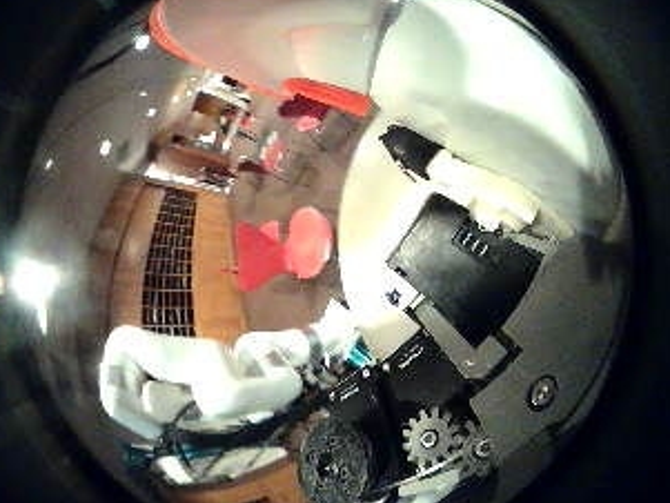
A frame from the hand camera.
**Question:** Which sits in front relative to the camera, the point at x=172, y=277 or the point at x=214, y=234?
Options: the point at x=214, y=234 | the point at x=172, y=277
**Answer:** the point at x=172, y=277

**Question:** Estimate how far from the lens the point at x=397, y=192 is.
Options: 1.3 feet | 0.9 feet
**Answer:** 1.3 feet

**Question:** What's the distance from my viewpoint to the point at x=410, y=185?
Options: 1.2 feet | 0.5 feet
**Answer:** 1.2 feet

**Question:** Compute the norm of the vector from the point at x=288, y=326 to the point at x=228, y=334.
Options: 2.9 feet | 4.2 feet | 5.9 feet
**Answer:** 4.2 feet

